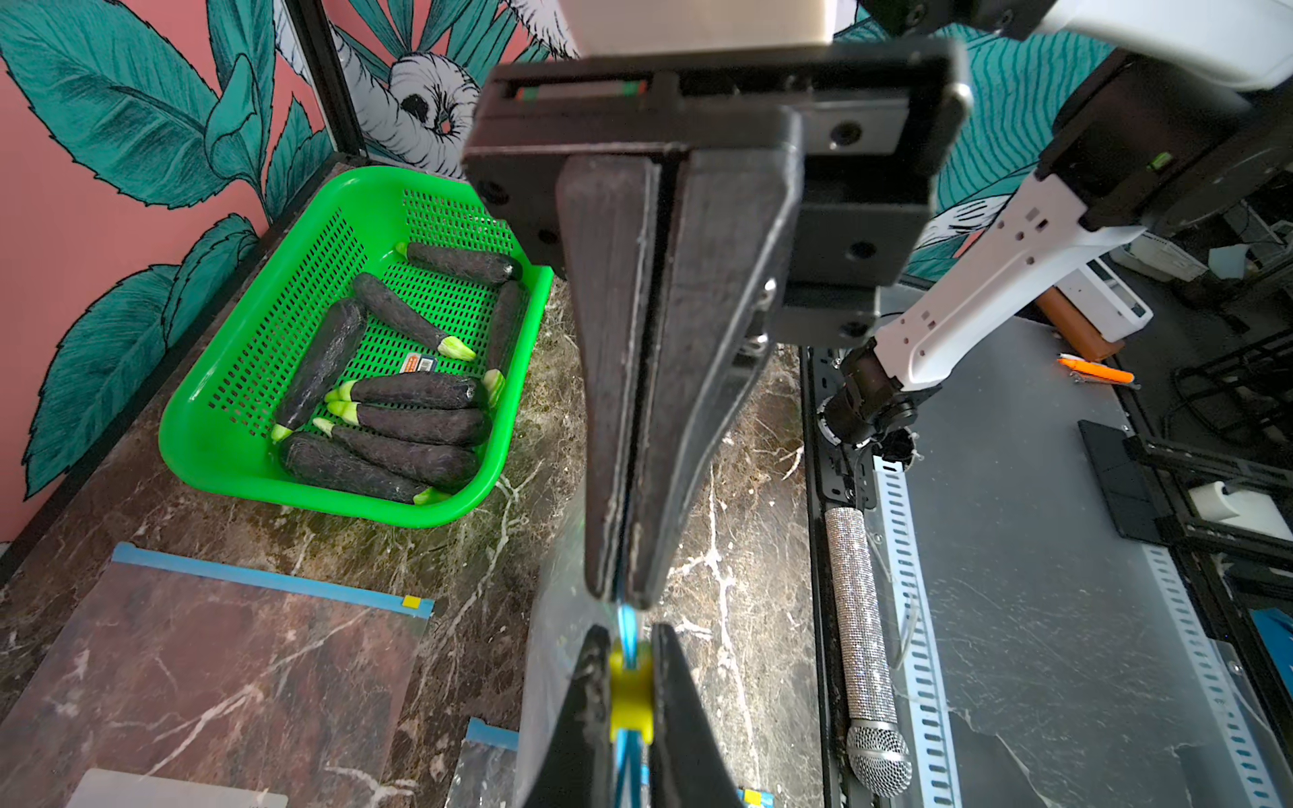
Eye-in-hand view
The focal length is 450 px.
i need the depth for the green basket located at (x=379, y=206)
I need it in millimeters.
roughly 557 mm
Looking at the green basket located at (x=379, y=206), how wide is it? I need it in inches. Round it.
roughly 11 in
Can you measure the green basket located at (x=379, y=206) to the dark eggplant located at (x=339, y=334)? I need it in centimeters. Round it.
roughly 17 cm
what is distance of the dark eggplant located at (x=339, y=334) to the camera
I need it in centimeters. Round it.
roughly 49 cm
